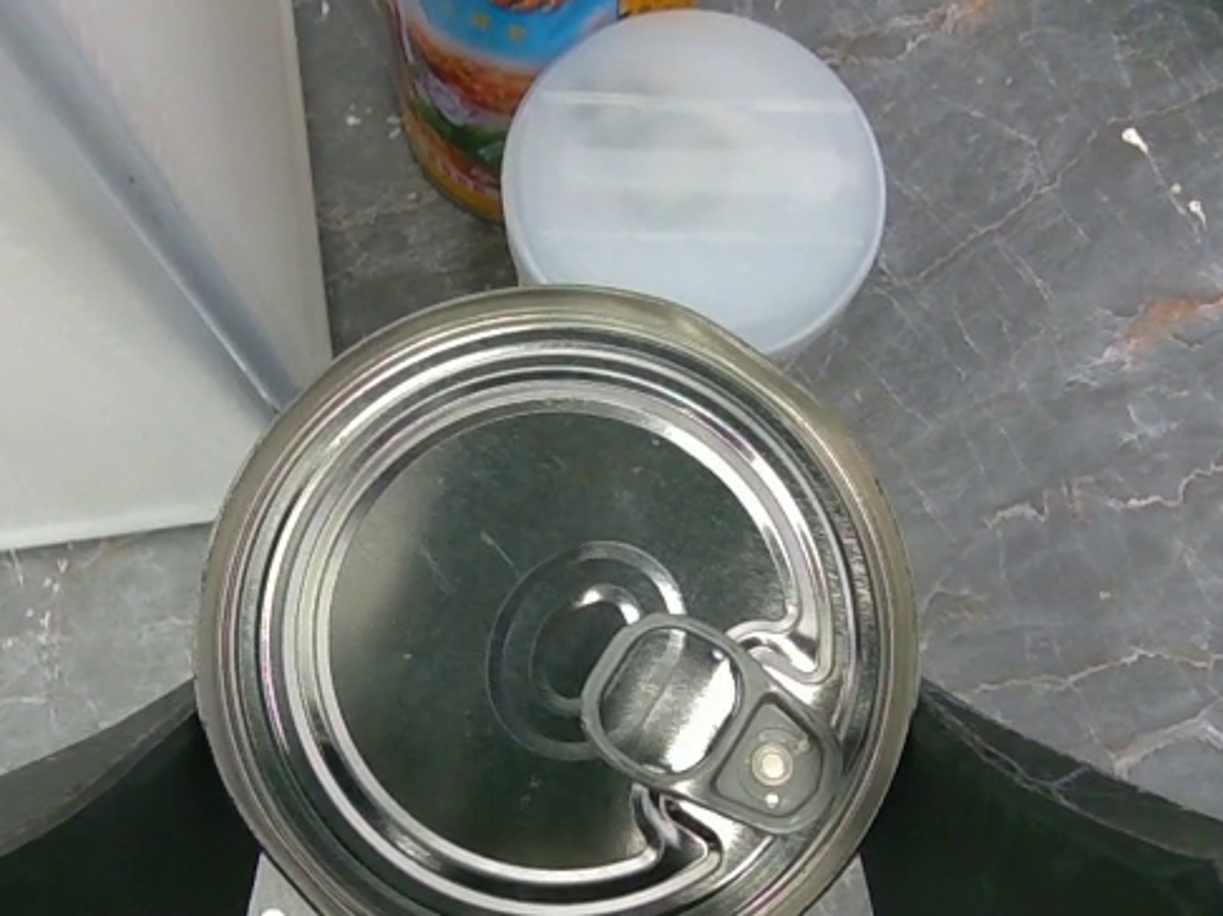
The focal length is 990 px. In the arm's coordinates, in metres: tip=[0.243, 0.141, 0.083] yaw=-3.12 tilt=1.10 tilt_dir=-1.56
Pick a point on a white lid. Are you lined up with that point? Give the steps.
White lid: at (690, 164)
Where the gripper would land if it went straight down: (558, 682)
Gap right in the image: about 0.023 m
Gap up in the image: about 0.091 m
Image right, in the arm's axes = (cos(yaw), sin(yaw)) = (cos(-3.12), sin(-3.12)) = (-1.000, -0.022)
Image up, in the arm's axes = (-sin(yaw), cos(yaw)) = (0.022, -1.000)
Move = gap right * image right + gap up * image up = 0.023 * (-1.000, -0.022) + 0.091 * (0.022, -1.000) = (-0.021, -0.092) m
Goal = tip + move = (0.243, 0.141) + (-0.021, -0.092) = (0.222, 0.049) m
Length of the move = sqrt((-0.021)^2 + (-0.092)^2) = 0.094 m
Lined up (within 0.02 m)? 0.094 >= 0.02, so no
